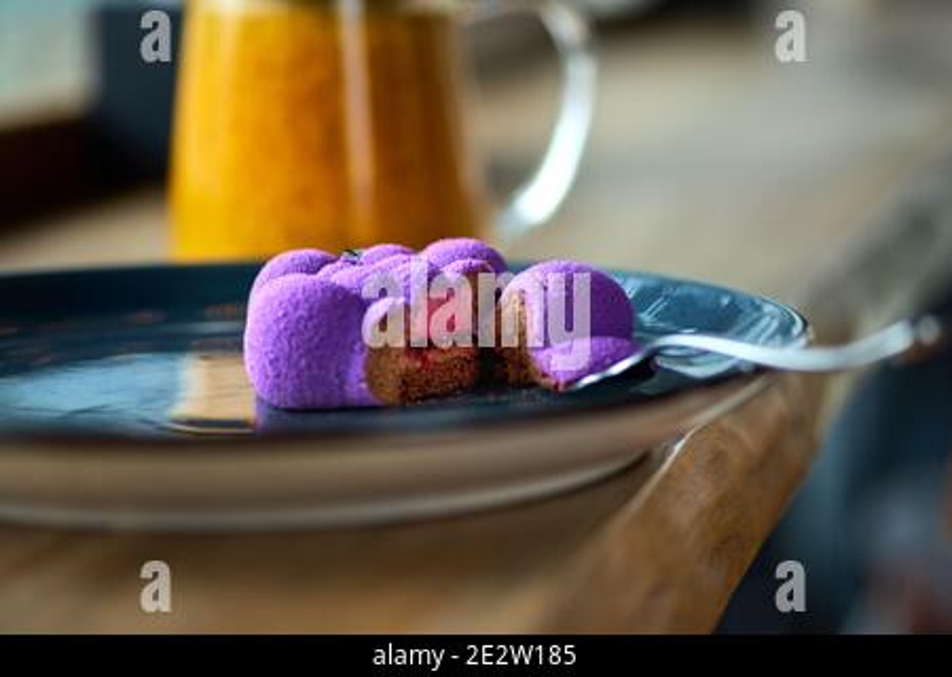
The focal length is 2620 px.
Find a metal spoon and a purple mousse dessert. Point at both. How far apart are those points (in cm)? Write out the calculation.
Metal spoon: at (792, 358), depth ≈ 62.7 cm
Purple mousse dessert: at (398, 286), depth ≈ 66.0 cm
Offset across the image ≈ 9.7 cm
Depth offset = 66.0 − 62.7 = 3.3 cm
Distance = √(offset across the image² + depth offset²) = √(9.7² + 3.3²) = 10.2 cm
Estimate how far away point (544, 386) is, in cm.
66.5
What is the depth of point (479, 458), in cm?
58.2
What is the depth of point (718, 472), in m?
0.70
